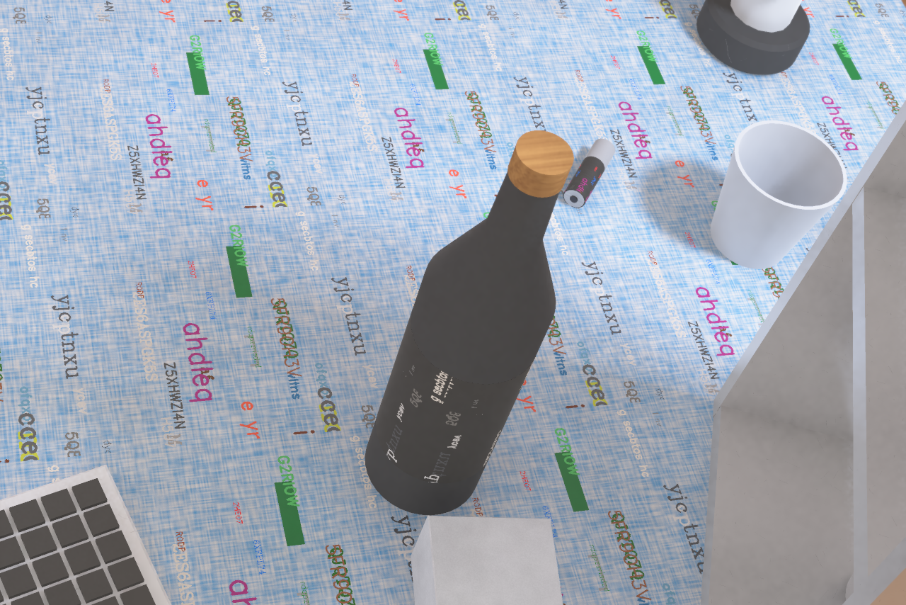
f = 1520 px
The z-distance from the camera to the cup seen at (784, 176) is 117.0 centimetres.
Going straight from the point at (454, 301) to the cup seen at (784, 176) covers 44.3 centimetres.
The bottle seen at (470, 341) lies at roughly 82.5 centimetres from the camera.
